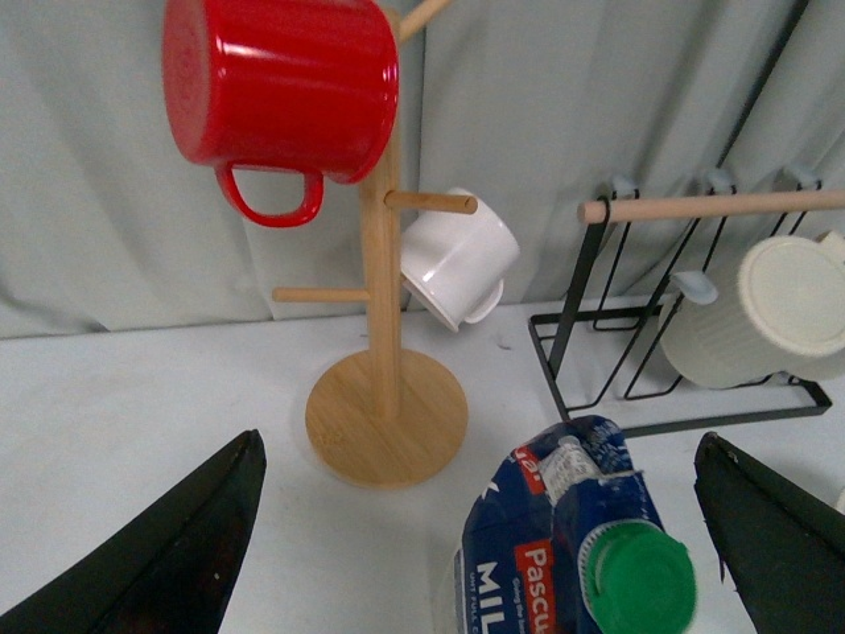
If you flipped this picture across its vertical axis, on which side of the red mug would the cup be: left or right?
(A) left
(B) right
A
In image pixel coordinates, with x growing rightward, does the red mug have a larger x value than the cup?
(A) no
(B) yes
A
